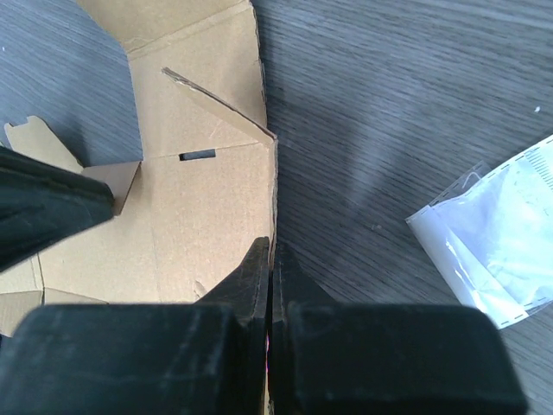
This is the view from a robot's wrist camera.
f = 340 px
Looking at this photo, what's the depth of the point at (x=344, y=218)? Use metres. Roughly 0.157 metres.
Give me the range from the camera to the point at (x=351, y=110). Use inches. 5.8 inches from the camera.
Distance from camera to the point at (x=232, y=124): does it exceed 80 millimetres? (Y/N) Y
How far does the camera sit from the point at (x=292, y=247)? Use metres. 0.173 metres.
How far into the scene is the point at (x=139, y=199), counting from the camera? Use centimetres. Looks like 22.1 centimetres.
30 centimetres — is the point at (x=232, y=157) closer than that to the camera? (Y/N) Y
